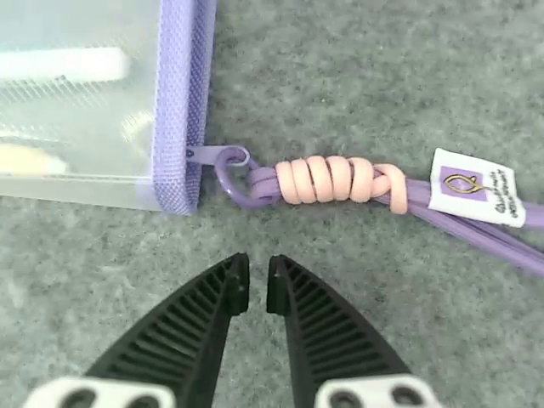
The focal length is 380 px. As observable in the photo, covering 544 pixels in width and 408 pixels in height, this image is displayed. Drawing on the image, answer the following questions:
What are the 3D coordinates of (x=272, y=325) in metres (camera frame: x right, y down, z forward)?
(-0.003, 0.044, 0.139)

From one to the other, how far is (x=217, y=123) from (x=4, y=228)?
3.49 inches

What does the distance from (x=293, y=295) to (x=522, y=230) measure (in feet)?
0.32

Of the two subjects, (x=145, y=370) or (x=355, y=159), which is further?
(x=355, y=159)

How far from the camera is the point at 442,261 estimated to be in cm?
14.3

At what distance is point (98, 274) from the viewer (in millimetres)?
141

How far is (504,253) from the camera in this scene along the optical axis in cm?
14.2

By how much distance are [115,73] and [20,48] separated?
4.1cm

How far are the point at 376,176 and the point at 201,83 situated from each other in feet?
0.24

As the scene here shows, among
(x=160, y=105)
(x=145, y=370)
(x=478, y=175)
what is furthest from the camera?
(x=478, y=175)

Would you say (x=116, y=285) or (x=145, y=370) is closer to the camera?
(x=145, y=370)

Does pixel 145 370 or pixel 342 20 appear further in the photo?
pixel 342 20

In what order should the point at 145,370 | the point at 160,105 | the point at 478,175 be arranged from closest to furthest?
the point at 145,370
the point at 160,105
the point at 478,175

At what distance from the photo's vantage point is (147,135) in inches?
5.85

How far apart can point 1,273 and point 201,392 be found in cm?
10.6

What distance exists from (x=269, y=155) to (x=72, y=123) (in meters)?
0.08

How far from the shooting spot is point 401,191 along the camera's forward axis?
0.14 meters

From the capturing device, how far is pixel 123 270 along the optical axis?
142mm

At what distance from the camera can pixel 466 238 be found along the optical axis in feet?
0.47

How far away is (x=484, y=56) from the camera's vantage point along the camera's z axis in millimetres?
155

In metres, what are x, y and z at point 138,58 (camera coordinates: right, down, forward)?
(-0.057, -0.058, 0.154)

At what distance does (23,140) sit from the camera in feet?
0.49

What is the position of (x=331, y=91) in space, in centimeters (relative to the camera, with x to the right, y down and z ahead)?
(2.0, -4.5, 15.2)
